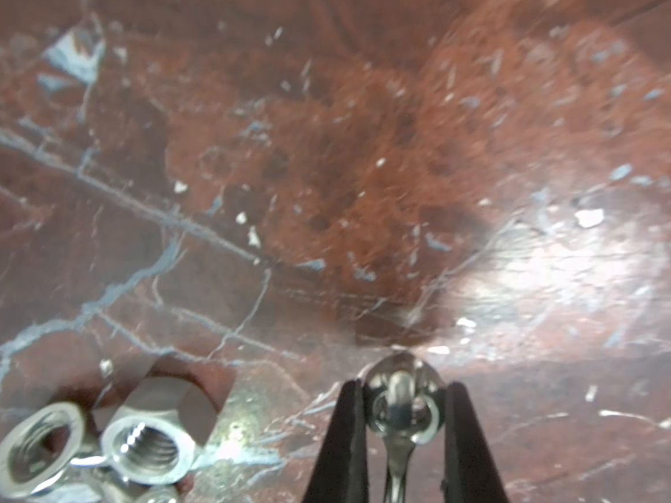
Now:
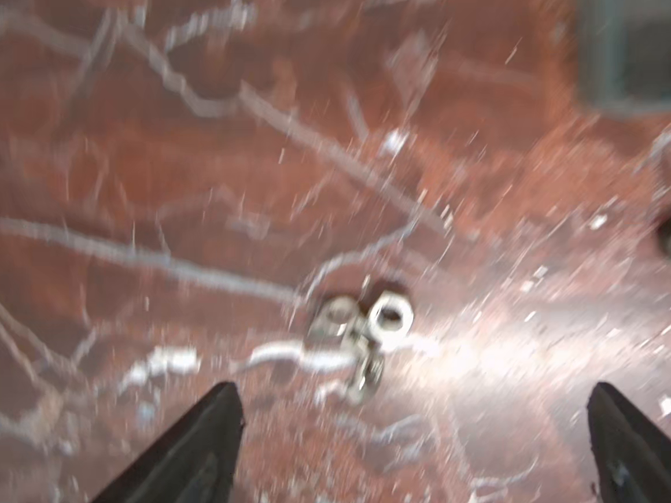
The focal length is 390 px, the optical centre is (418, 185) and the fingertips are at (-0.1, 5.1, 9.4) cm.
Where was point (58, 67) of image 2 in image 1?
out of view
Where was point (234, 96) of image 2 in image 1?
out of view
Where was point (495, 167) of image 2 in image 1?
[342, 111]
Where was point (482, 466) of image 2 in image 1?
out of view
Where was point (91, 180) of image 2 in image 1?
out of view
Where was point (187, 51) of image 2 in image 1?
out of view
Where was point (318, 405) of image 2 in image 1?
out of view
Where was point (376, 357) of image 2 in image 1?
[153, 494]
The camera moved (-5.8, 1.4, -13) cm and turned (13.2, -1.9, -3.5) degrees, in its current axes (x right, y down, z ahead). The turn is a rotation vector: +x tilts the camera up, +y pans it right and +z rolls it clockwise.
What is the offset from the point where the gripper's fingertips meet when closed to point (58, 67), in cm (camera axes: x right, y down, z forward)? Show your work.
Match in image 1: out of view, so can't triangulate
Depth ≈ 22.2 cm
Right of the camera ≈ -20.6 cm
Down from the camera ≈ -6.3 cm
Offset = (right, down, depth) - fingertips = (-20.6, -6.3, 22.2) - (-0.1, 5.1, 9.4) = (-20.5, -11.4, 12.8) cm
Between the fingers? no
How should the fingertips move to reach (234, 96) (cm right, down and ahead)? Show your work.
Match in image 1: out of view, so can't triangulate
Depth ≈ 22.1 cm
Right of the camera ≈ -10.4 cm
Down from the camera ≈ -4.8 cm
Offset = (right, down, depth) - fingertips = (-10.4, -4.8, 22.1) - (-0.1, 5.1, 9.4) = (-10.3, -9.9, 12.7) cm
Between the fingers? no
